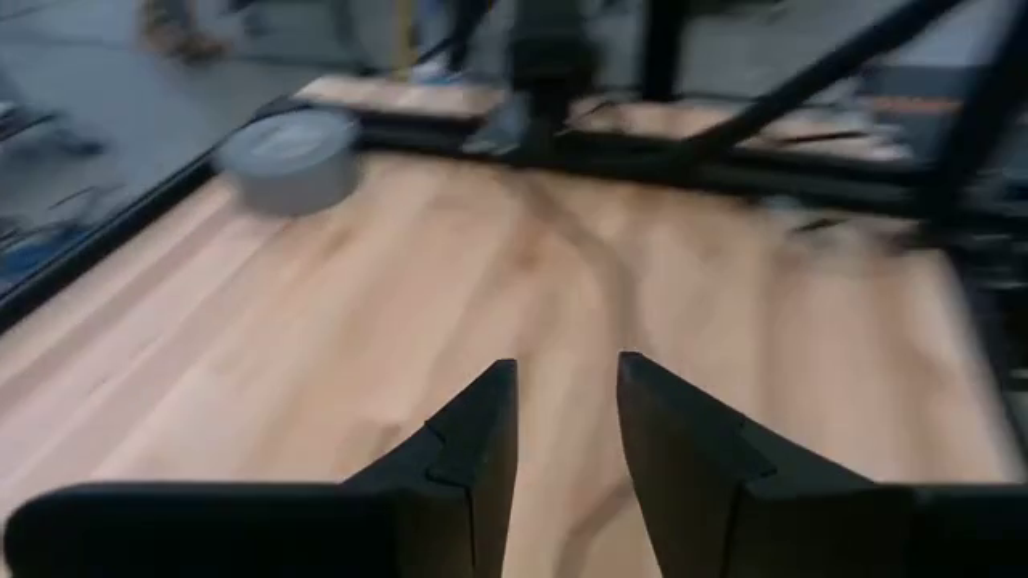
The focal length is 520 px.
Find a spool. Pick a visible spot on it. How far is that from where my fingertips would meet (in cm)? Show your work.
Where the fingertips would meet: pixel (566, 385), depth ≈ 11.0 cm
Spool: pixel (286, 159), depth ≈ 51.0 cm
Ahead = object depth - fingertip depth = 51.0 - 11.0 = 40.0 cm
Right of the fingertips ≈ -23.8 cm
Down from the fingertips ≈ -15.1 cm
Distance = sqrt(ahead^2 + right^2 + down^2) = sqrt(40.0^2 + (-23.8)^2 + (-15.1)^2) = 48.9 cm
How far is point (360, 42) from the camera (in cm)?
272.7
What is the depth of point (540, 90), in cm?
50.7
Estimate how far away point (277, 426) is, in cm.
34.7
